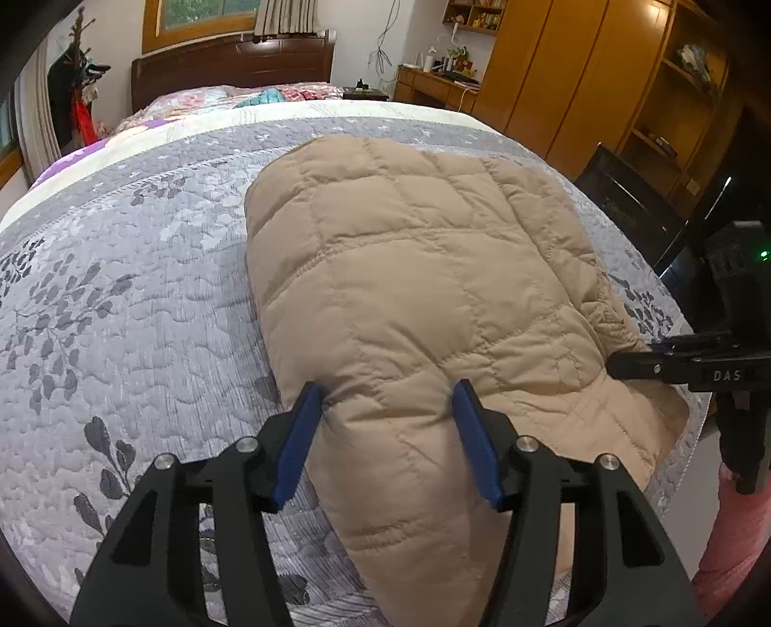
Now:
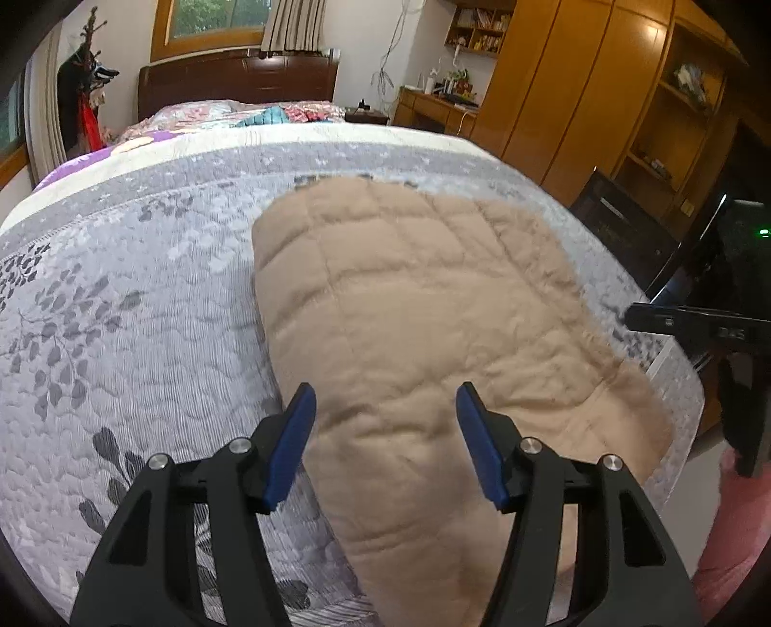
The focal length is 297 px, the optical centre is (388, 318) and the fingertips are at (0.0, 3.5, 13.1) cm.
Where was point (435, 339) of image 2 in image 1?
[438, 311]
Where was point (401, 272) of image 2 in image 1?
[402, 235]
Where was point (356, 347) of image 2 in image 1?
[351, 318]
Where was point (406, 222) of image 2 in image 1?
[408, 181]
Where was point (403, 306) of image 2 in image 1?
[403, 273]
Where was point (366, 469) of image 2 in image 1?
[365, 457]
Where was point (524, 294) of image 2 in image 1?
[535, 263]
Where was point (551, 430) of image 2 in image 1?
[560, 412]
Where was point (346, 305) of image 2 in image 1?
[340, 272]
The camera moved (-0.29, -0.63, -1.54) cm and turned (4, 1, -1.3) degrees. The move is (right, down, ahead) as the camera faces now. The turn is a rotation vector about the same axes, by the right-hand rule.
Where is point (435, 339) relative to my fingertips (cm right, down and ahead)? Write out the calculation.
In image 1: (438, 311)
Lens distortion: small
Without the rotation = (438, 311) rotated by (-4, -1, 1.3) degrees = (433, 333)
Disparity in y = 333 - 339 = -6 px, too small to triangulate
Depth ~ 14.8 cm
Right of the camera = (x - centre x) * depth / focal length = (435 - 388) * 14.8 / 297 = 2.3 cm
Down from the camera = (y - centre y) * depth / focal length = (339 - 318) * 14.8 / 297 = 1.0 cm
Offset = (right, down, depth) - fingertips = (2.3, 1.0, 14.8) - (0.0, 3.5, 13.1) = (2.3, -2.5, 1.7) cm
Would closing now pinch that exact spot? no
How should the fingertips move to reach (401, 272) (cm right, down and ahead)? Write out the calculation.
In image 1: (402, 235)
Lens distortion: too large to triangulate
Depth ~ 17.2 cm
Right of the camera = (x - centre x) * depth / focal length = (401 - 388) * 17.2 / 297 = 0.8 cm
Down from the camera = (y - centre y) * depth / focal length = (272 - 318) * 17.2 / 297 = -2.7 cm
Offset = (right, down, depth) - fingertips = (0.8, -2.7, 17.2) - (0.0, 3.5, 13.1) = (0.8, -6.2, 4.1) cm
Would closing now pinch that exact spot? no
